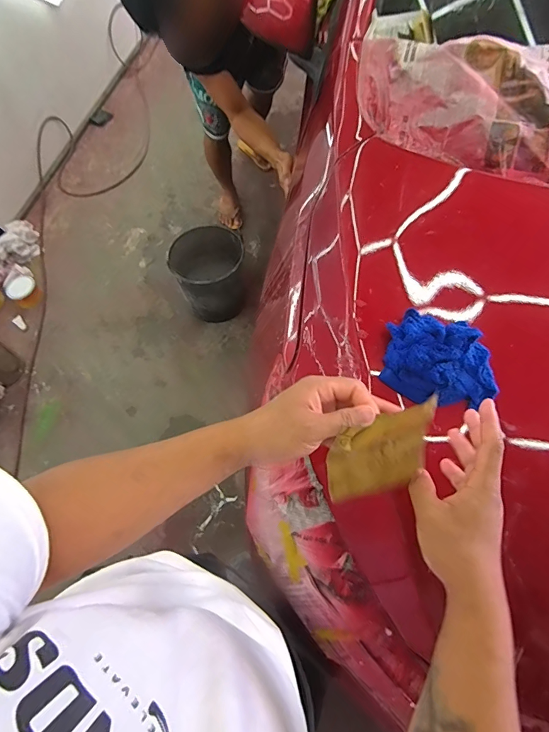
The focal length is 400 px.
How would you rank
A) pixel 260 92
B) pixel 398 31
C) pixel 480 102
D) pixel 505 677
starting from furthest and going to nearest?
pixel 260 92 > pixel 398 31 > pixel 480 102 > pixel 505 677

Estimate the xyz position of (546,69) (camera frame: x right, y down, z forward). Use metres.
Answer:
(0.440, -0.480, 0.645)

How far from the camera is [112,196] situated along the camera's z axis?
6.988 ft

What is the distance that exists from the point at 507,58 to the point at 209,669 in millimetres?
883

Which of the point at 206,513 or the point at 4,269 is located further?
the point at 4,269

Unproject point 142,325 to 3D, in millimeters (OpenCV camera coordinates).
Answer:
(-589, -181, 1778)

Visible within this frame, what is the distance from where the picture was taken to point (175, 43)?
102.8 centimetres

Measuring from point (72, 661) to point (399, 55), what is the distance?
869mm

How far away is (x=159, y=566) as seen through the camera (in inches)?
22.13

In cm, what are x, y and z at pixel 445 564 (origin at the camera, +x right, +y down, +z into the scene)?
(15.2, 17.6, 35.3)

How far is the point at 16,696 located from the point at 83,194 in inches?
96.35

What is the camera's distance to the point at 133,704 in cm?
24.5

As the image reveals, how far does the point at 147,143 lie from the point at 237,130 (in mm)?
1361

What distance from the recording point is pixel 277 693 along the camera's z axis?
0.384 meters

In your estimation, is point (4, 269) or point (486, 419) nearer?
point (486, 419)

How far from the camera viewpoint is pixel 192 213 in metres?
2.088

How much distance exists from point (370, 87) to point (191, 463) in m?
0.703

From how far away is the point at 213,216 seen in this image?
2.057 meters

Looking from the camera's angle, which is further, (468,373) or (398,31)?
(398,31)

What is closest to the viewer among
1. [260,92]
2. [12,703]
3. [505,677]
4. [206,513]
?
[12,703]

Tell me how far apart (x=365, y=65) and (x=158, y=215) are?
1597 millimetres

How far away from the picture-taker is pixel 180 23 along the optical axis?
0.999 m

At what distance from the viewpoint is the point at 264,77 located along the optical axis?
5.418 feet
